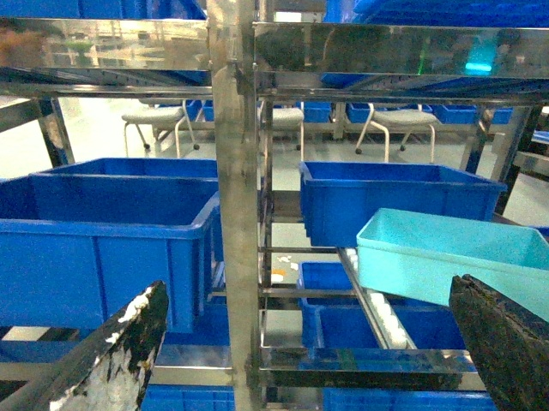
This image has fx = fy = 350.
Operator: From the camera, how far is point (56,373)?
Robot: 7 cm
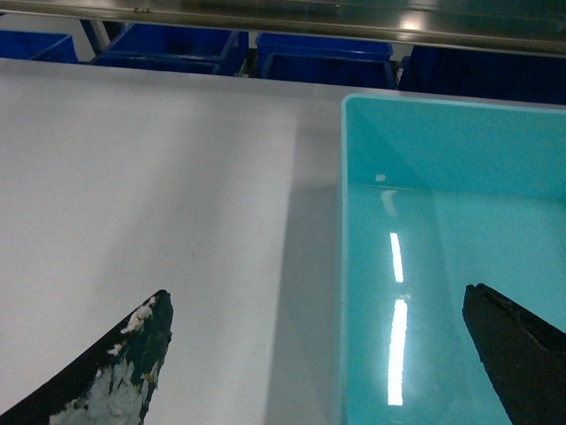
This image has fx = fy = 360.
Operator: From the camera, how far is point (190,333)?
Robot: 27 cm
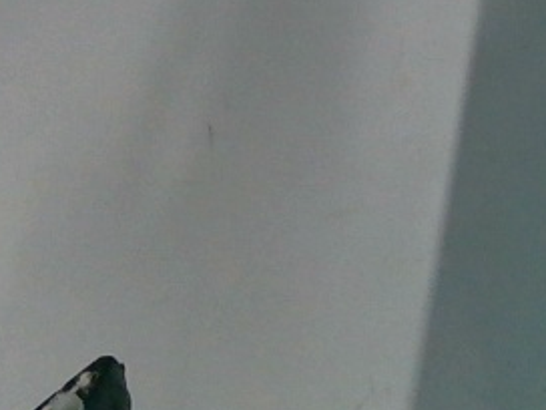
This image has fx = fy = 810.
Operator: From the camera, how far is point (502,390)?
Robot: 21 cm
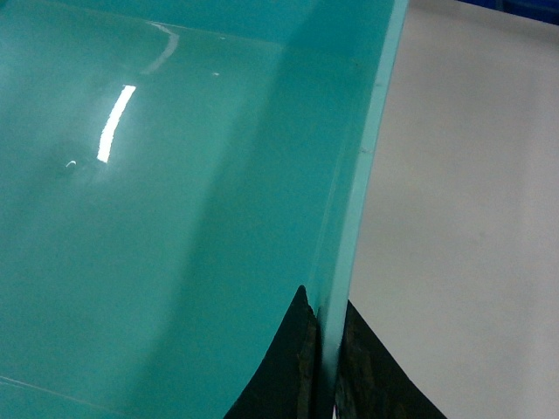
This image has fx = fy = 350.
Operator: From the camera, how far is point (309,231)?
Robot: 18 cm
